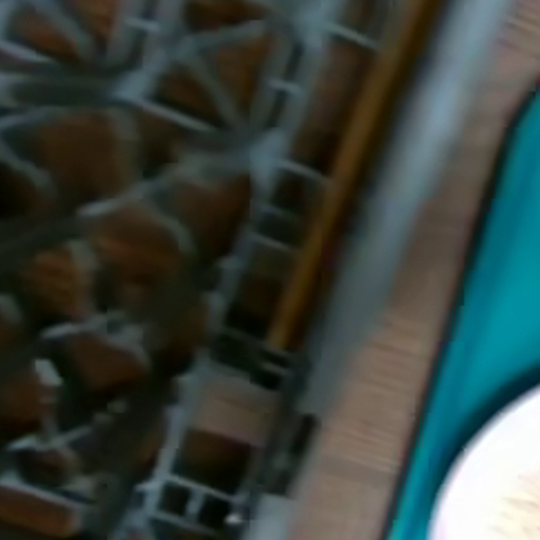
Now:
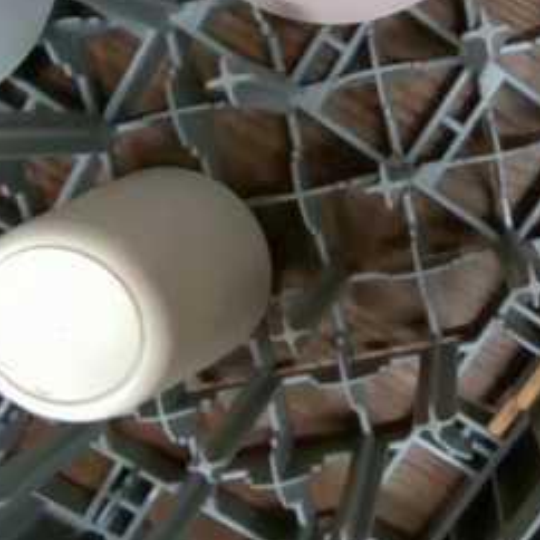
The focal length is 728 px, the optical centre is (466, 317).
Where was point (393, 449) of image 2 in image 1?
[180, 383]
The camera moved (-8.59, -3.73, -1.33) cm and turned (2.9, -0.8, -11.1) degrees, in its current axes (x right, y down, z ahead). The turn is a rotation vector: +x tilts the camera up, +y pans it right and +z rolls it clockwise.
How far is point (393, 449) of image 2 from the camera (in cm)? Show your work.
Same point in image 1: (180, 383)
Lens distortion: small
Corrected for the turn = (180, 383) rotated by (-2.9, 0.8, 11.1) degrees = (180, 364)
Parallax in x = 180 - 393 = -213 px
Pixels from centre = 180 - 466 = -286 px
Depth = (focal length * move right - pixels from centre * move ahead) / parallax = (728 * (-8.59) - (-286) * (-1.33)) / (-213) = (-6253.52 - 380.38) / (-213) = -6633.9 / (-213) = 31.1 cm
